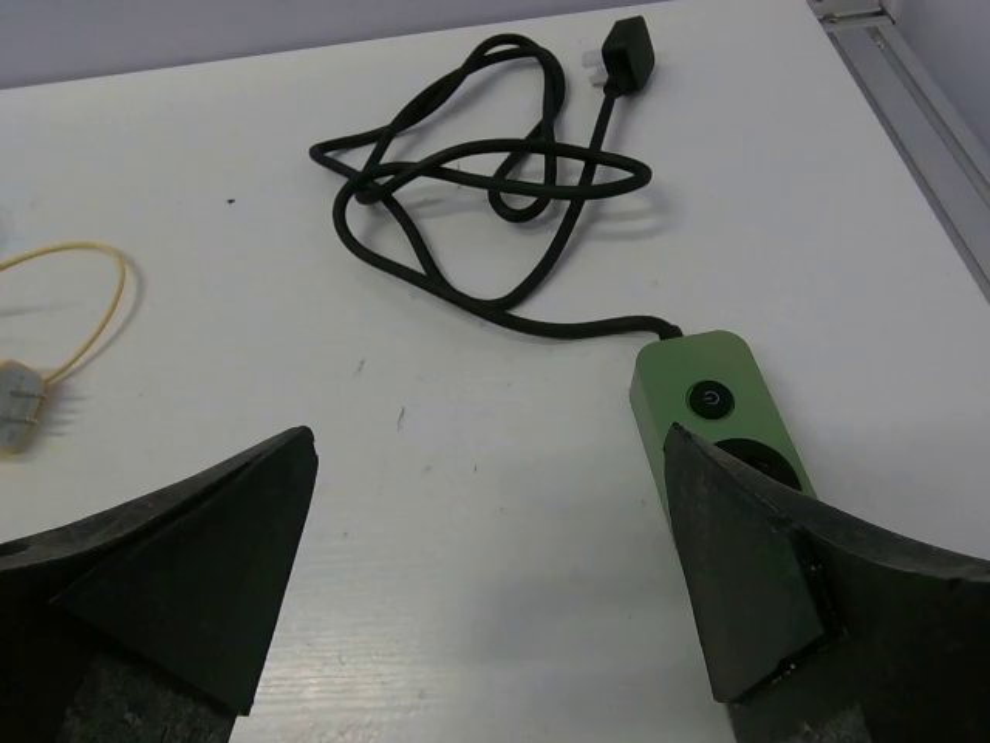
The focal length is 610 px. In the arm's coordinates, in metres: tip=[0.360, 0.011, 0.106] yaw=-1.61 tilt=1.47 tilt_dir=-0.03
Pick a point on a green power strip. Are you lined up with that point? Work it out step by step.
Green power strip: pixel (715, 406)
Spot straight below the gripper: (528, 562)
Error right in the picture ~ 0.073 m
Error up in the picture ~ 0.046 m
Picture right, in the arm's axes = (cos(yaw), sin(yaw)) = (cos(-1.61), sin(-1.61)) = (-0.039, -0.999)
Picture up, in the arm's axes = (-sin(yaw), cos(yaw)) = (0.999, -0.039)
Move = error right * picture right + error up * picture up = 0.073 * (-0.039, -0.999) + 0.046 * (0.999, -0.039) = (0.043, -0.075) m
Goal = tip + move = (0.360, 0.011) + (0.043, -0.075) = (0.403, -0.064) m
Length of the move = sqrt(0.043**2 + (-0.075)**2) = 0.086 m
Lined up (within 0.02 m)? 0.086 >= 0.02, so no
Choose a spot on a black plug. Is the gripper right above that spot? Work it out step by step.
Black plug: pixel (627, 42)
Spot straight below the gripper: (528, 562)
Error right in the picture ~ 0.068 m
Error up in the picture ~ 0.291 m
Picture right, in the arm's axes = (cos(yaw), sin(yaw)) = (cos(-1.61), sin(-1.61)) = (-0.039, -0.999)
Picture up, in the arm's axes = (-sin(yaw), cos(yaw)) = (0.999, -0.039)
Move = error right * picture right + error up * picture up = 0.068 * (-0.039, -0.999) + 0.291 * (0.999, -0.039) = (0.288, -0.079) m
Goal = tip + move = (0.360, 0.011) + (0.288, -0.079) = (0.648, -0.068) m
Length of the move = sqrt(0.288**2 + (-0.079)**2) = 0.299 m
Lined up (within 0.02 m)? 0.299 >= 0.02, so no
